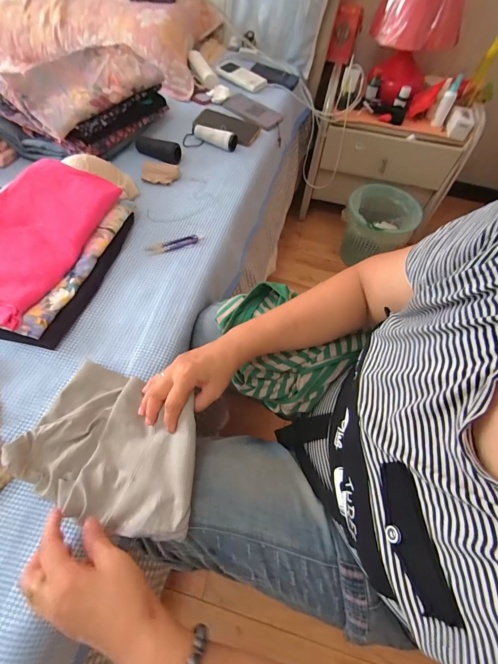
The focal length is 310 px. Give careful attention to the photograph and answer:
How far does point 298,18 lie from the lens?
0.934 metres

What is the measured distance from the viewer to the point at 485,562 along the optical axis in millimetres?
189

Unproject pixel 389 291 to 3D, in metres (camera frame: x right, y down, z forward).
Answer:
(0.177, -0.050, 0.387)

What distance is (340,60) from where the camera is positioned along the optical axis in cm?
116.7

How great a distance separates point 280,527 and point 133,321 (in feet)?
1.231

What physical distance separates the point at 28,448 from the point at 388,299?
0.480 meters

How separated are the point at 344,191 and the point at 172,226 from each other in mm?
858

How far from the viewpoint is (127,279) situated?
0.543 meters

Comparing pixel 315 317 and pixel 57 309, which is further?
pixel 57 309

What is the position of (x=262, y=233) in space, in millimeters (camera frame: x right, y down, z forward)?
(38, -280, 871)

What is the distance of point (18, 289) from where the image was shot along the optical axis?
0.462m

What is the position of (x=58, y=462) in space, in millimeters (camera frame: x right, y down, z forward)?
(-232, 159, 375)

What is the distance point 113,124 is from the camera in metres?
0.662

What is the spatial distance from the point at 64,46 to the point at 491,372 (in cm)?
118.6

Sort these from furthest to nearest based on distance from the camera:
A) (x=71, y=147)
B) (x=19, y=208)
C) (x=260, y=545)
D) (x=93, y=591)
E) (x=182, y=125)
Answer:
(x=182, y=125) > (x=71, y=147) > (x=19, y=208) > (x=260, y=545) > (x=93, y=591)

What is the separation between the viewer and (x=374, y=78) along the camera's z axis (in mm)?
1038

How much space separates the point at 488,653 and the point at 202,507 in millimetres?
279

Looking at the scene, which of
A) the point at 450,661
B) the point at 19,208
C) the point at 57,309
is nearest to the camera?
the point at 450,661

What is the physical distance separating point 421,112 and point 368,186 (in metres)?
0.271

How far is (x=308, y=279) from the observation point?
1.251 metres

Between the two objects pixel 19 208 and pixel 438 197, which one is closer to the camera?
pixel 19 208

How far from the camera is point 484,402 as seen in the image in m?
0.214

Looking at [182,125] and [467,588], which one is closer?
[467,588]
